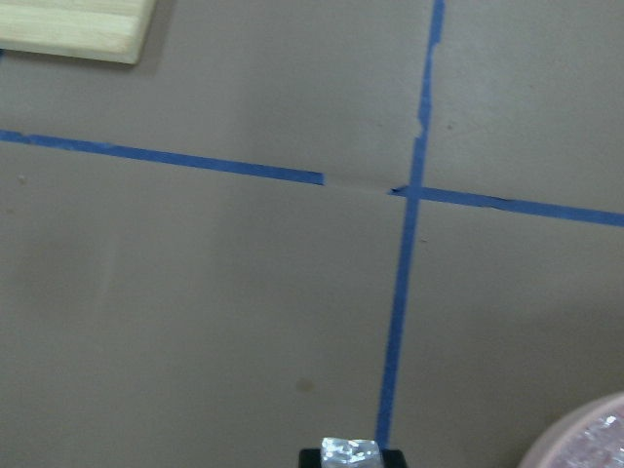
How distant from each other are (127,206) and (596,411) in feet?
1.148

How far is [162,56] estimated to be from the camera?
40.4 cm

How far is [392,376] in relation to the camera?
32.3 cm

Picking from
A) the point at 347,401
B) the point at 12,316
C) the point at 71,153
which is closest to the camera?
the point at 347,401

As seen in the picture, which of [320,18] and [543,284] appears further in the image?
[320,18]

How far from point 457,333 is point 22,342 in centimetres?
33.7

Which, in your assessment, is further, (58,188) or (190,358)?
(58,188)

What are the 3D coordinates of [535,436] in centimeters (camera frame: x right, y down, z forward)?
(14.9, 13.6, 30.0)

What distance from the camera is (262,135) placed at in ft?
1.236

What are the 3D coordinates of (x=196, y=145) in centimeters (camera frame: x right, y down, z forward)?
(-9.9, -7.3, 38.1)

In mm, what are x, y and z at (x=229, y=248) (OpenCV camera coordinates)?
(-66, 12, 358)

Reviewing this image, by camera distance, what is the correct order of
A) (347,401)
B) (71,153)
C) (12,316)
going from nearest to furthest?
(347,401), (12,316), (71,153)

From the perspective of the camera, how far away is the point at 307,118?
0.376 metres

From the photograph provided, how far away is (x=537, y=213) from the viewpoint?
1.112 feet

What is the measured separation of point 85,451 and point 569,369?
1.162ft

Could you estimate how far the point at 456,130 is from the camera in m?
0.360

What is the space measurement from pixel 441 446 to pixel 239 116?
0.971 feet

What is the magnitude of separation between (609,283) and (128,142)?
15.52 inches

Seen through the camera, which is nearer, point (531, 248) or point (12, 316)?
point (531, 248)

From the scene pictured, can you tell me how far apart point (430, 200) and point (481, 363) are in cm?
12.4

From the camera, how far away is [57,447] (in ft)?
1.105

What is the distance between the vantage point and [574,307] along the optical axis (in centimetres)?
32.1

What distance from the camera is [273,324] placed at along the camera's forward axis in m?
0.341
